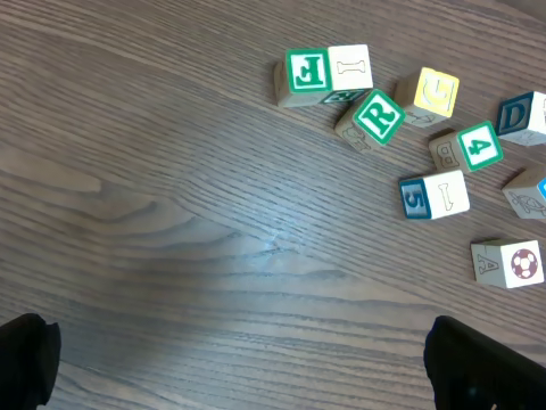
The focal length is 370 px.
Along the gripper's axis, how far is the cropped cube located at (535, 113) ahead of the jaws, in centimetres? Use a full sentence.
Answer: Projected onto the approach axis, the distance from the fingertips to the cropped cube located at (535, 113) comes to 20.1 centimetres.
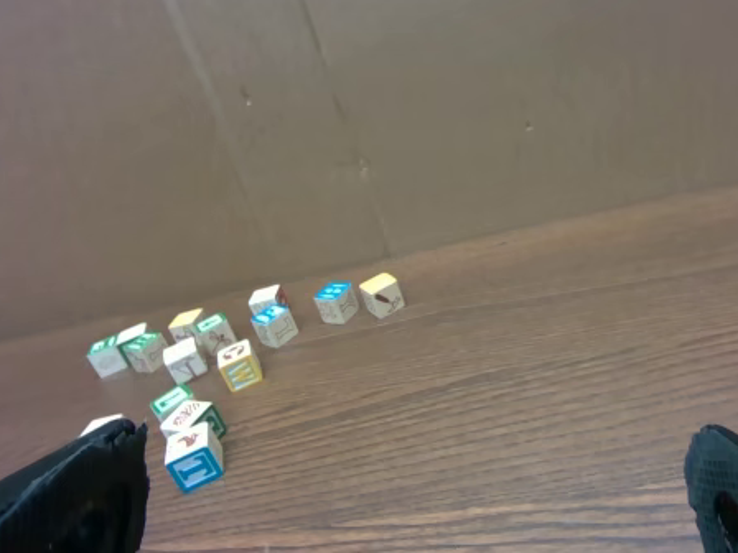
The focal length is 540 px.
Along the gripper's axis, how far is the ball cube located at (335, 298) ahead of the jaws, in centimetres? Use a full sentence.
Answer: Projected onto the approach axis, the distance from the fingertips to the ball cube located at (335, 298) comes to 38.9 centimetres.
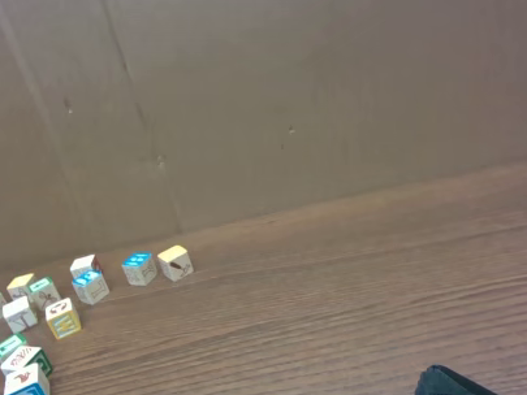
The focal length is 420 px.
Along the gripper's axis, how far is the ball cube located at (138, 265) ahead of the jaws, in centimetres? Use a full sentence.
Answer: Projected onto the approach axis, the distance from the fingertips to the ball cube located at (138, 265) comes to 38.9 centimetres.
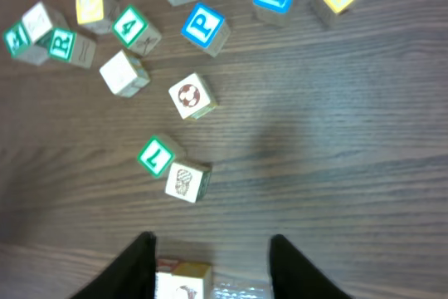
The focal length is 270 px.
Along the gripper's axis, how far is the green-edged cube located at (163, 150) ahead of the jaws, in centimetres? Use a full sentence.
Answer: Projected onto the approach axis, the distance from the fingertips to the green-edged cube located at (163, 150) comes to 15.1 centimetres.
